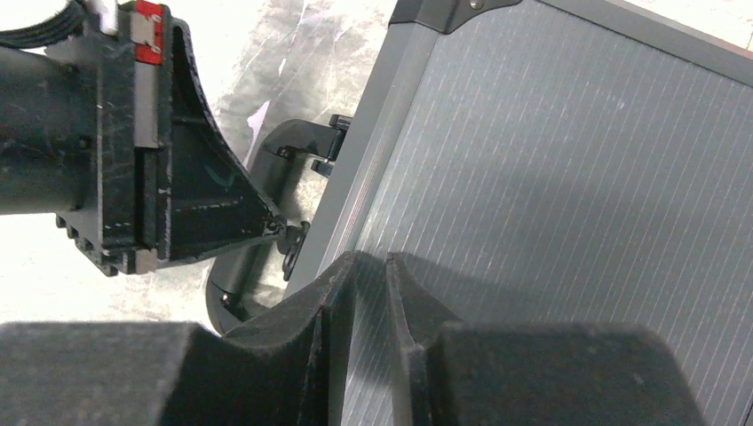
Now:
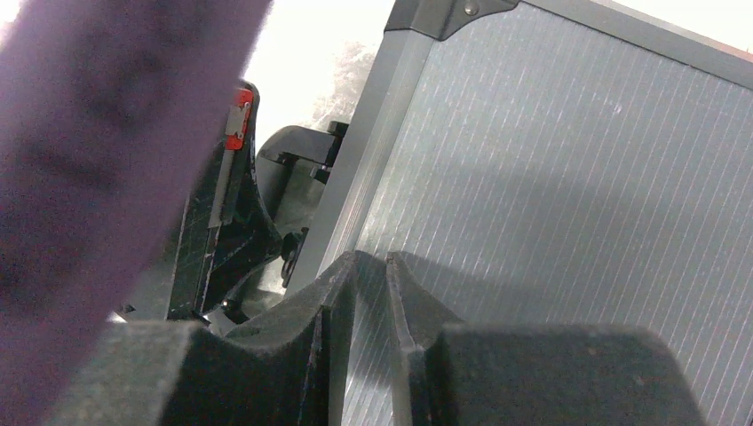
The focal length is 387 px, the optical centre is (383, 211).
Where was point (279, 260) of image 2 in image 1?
[278, 254]
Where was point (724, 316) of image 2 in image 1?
[721, 308]
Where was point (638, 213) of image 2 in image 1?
[639, 207]
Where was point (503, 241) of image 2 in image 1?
[506, 234]
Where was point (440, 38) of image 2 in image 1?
[445, 32]
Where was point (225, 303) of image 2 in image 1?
[224, 297]
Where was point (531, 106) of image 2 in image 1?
[535, 100]
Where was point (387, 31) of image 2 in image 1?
[392, 24]
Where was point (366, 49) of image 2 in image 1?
[368, 43]
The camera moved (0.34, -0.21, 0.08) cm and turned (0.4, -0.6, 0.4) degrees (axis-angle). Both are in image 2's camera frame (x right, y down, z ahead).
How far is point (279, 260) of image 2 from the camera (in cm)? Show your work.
Same point in image 1: (278, 254)
Lens distortion: small
Without the rotation = (278, 254) rotated by (-0.4, 0.6, -0.4) degrees = (283, 257)
Disparity in x = 283 − 279 = 4 px, too small to triangulate
Estimated depth ≈ 25.0 cm
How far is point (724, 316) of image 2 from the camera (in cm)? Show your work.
Same point in image 1: (721, 308)
Lens distortion: small
Without the rotation = (721, 308) rotated by (-0.4, 0.6, -0.4) degrees = (730, 309)
Disparity in y = 309 − 316 = -7 px, too small to triangulate
Estimated depth ≈ 15.3 cm
